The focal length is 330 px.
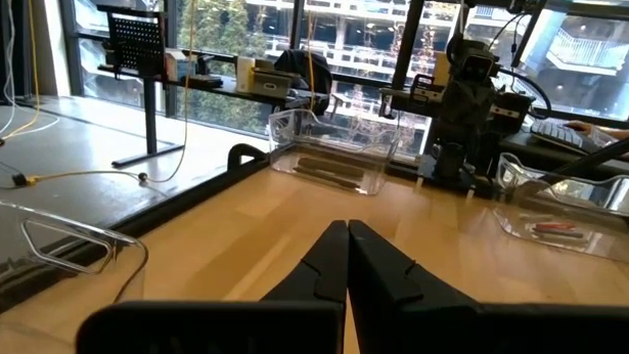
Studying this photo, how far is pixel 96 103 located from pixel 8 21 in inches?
48.28

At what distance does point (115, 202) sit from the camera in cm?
228.2

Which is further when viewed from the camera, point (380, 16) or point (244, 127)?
point (244, 127)

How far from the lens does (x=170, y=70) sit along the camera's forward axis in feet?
7.602

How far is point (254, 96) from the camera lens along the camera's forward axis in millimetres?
2175

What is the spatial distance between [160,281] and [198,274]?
0.039 metres

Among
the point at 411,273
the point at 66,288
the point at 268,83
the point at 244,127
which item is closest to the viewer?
the point at 411,273

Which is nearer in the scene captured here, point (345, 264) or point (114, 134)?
point (345, 264)

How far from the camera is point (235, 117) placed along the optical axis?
4.027m

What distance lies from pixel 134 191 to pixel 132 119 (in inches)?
82.98

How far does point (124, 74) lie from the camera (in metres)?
2.491

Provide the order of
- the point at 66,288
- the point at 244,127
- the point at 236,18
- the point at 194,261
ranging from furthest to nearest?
the point at 244,127 > the point at 236,18 > the point at 194,261 > the point at 66,288

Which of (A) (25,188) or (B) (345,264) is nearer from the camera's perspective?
(B) (345,264)

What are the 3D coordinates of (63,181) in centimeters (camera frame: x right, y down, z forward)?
(-187.7, 3.5, 246.9)

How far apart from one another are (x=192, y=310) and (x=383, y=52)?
3495 millimetres

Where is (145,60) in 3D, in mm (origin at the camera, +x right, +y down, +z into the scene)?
(-1192, -820, 2339)

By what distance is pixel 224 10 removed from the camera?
339.8cm

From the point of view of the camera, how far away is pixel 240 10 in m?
3.370

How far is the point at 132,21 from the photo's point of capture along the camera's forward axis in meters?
2.231

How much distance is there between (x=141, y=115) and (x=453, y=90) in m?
4.693

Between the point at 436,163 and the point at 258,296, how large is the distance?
0.549 meters

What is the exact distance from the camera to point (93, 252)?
1.166 feet

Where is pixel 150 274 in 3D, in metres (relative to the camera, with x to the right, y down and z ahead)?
(-0.173, 0.103, 0.349)
